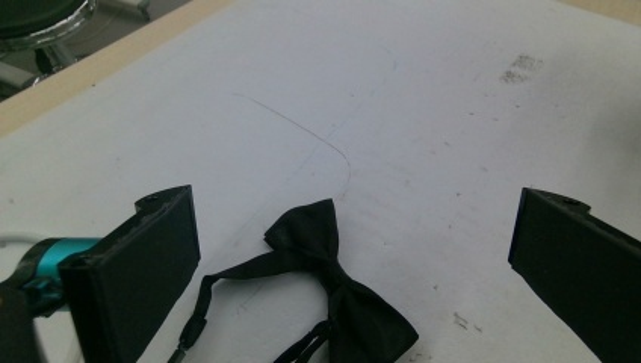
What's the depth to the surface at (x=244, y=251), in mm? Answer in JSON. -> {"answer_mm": 204}
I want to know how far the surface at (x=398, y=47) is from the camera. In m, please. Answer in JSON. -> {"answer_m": 0.316}
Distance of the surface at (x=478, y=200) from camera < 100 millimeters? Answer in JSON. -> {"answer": false}
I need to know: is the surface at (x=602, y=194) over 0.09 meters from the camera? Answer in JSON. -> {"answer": true}
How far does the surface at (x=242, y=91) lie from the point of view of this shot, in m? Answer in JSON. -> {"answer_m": 0.283}
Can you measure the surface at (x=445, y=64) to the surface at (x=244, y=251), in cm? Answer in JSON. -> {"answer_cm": 24.4}
